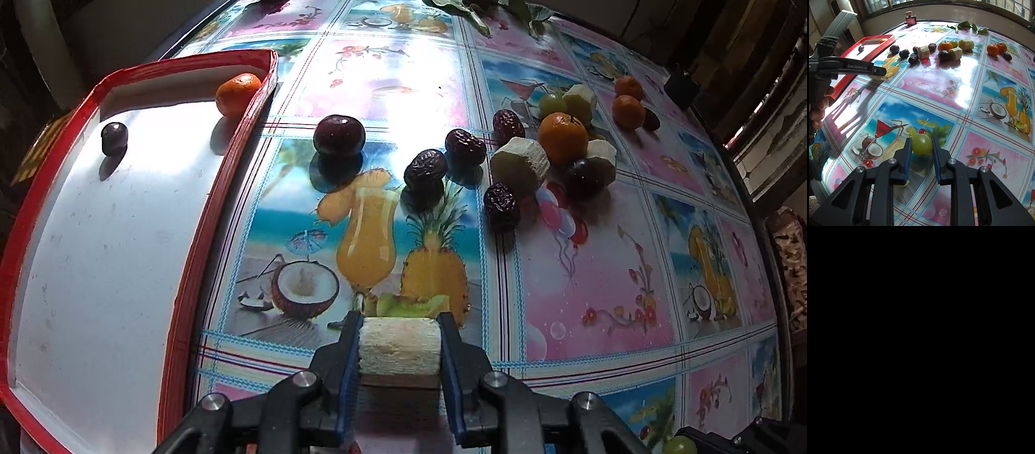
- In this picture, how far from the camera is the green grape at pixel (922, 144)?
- 0.107 metres
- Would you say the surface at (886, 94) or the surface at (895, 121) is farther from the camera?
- The surface at (886, 94)
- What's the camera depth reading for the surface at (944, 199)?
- 0.093 metres
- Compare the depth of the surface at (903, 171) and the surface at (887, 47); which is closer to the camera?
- The surface at (903, 171)
